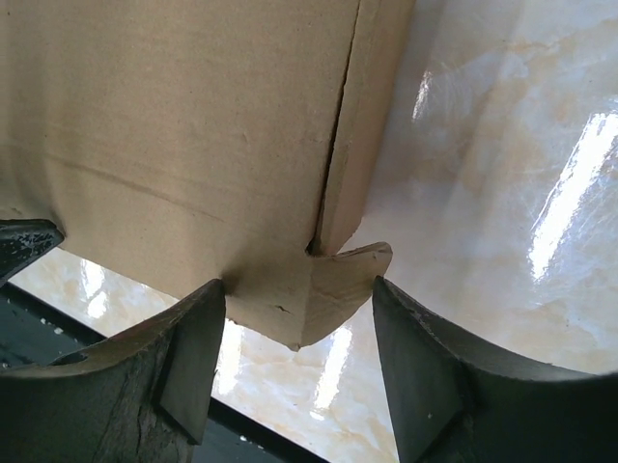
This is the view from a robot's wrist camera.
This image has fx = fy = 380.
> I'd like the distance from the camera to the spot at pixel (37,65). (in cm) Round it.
15 cm, roughly.
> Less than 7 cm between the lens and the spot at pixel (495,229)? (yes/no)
no
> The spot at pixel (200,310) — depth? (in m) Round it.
0.11 m.
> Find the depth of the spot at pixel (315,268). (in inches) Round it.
Around 5 in.
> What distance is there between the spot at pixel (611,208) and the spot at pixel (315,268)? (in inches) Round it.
I get 4 in.
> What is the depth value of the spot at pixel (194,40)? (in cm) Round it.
Somewhere near 12 cm.
